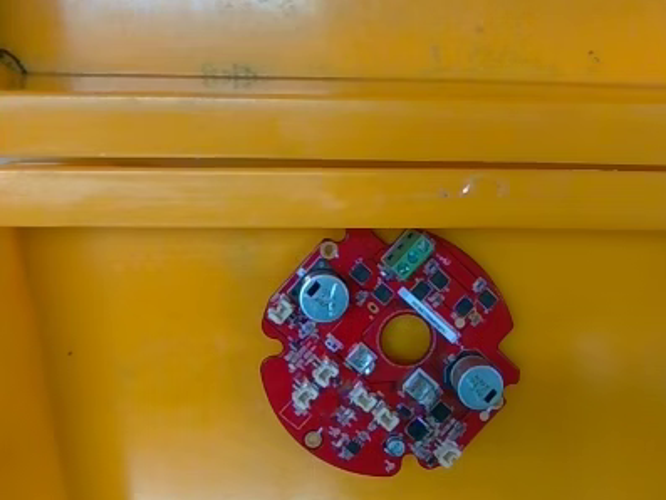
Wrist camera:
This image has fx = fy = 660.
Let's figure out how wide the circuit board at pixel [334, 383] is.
I'd put it at 9.1 centimeters.
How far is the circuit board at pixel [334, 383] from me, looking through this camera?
23.8 centimeters from the camera.
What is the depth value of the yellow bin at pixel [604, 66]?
Somewhere near 21.8 centimeters.
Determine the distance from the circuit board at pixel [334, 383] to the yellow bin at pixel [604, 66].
Estimated: 14.2 centimeters.
